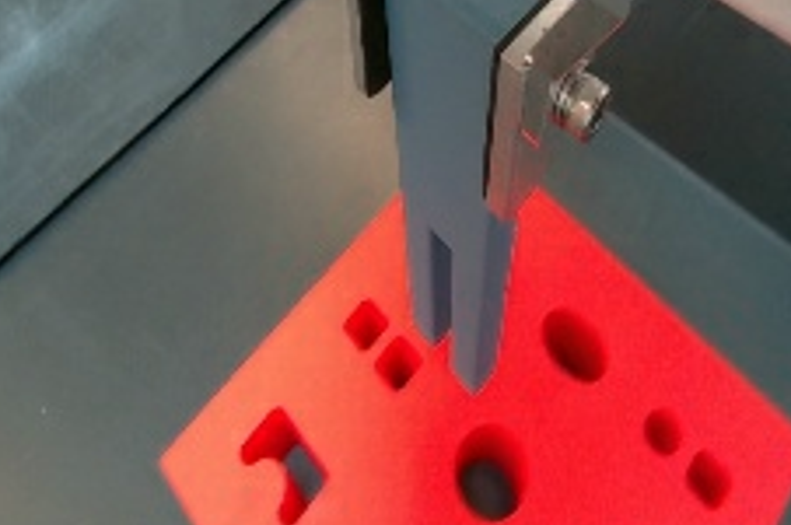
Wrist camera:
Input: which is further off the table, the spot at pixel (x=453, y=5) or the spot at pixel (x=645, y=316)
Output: It's the spot at pixel (x=453, y=5).
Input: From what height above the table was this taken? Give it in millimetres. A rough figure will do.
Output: The camera is at 319 mm.
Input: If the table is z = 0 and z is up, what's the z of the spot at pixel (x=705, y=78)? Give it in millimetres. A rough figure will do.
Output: It's 59 mm up.
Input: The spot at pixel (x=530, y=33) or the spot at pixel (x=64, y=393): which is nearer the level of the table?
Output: The spot at pixel (x=64, y=393) is lower.
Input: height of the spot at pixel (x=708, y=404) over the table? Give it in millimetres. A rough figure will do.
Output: It's 50 mm up.
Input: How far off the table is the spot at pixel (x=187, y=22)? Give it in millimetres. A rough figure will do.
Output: It's 24 mm up.
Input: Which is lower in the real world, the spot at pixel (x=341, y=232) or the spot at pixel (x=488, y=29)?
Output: The spot at pixel (x=341, y=232) is lower.
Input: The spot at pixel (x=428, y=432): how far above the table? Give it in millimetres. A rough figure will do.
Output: It's 50 mm up.
